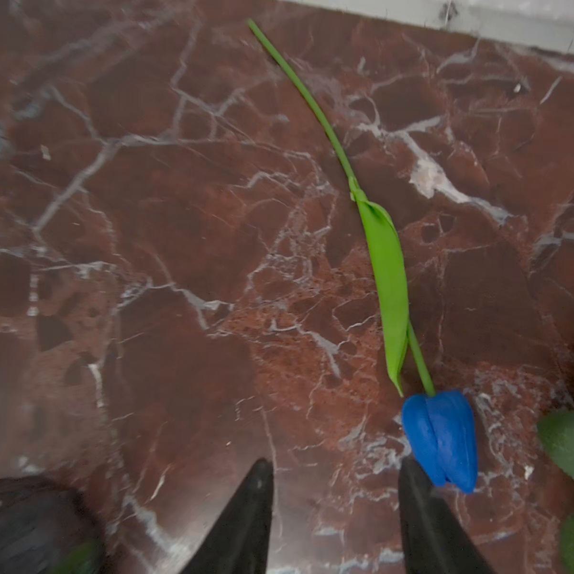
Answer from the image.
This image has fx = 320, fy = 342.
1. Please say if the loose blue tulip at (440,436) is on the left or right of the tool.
Right.
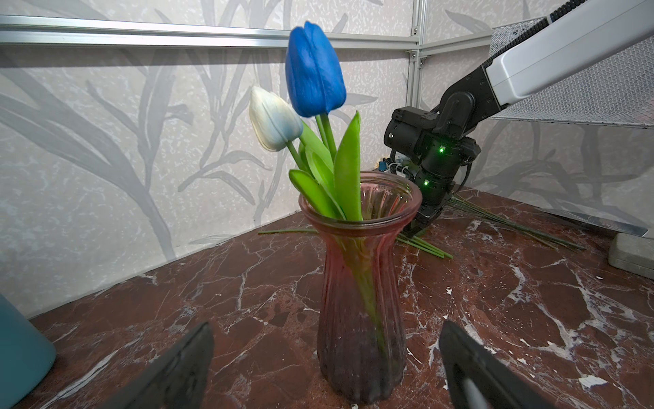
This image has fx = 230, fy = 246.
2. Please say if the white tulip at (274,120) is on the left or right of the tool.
Left.
